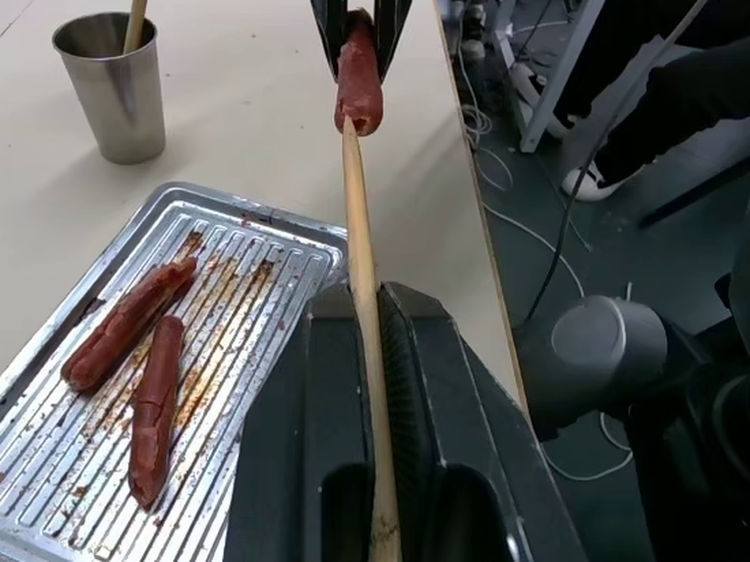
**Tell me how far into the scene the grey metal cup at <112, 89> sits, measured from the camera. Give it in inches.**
About 13 inches.

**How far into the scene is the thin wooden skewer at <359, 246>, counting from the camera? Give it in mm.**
About 111 millimeters.

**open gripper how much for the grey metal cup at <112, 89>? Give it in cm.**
About 5 centimeters.

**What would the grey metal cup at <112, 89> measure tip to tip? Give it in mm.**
About 97 millimeters.

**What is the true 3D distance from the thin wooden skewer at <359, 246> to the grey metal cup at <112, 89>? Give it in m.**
About 0.29 meters.

